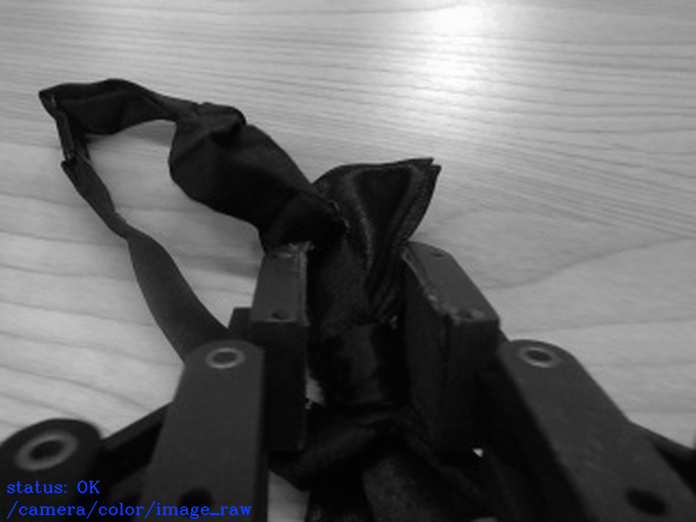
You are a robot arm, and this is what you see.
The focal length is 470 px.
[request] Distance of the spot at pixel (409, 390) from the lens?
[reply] Depth: 85 millimetres.
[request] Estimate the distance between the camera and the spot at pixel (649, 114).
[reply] I'd estimate 152 millimetres.
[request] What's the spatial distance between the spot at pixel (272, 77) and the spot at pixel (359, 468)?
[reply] About 124 millimetres.
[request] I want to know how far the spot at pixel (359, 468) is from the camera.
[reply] It's 79 millimetres away.
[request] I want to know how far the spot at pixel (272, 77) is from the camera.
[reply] It's about 154 millimetres away.
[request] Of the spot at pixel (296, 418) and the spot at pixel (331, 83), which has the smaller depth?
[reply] The spot at pixel (296, 418) is the nearer one.
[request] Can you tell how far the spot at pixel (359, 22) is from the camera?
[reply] It's roughly 170 millimetres from the lens.
